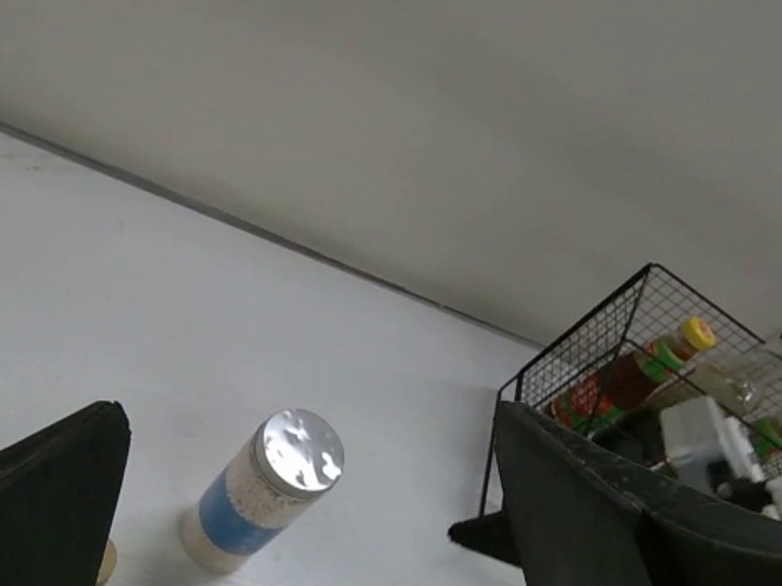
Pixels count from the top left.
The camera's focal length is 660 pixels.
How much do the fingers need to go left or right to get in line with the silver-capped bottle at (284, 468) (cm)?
2.3 cm to the left
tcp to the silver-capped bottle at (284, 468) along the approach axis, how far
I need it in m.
0.102 m
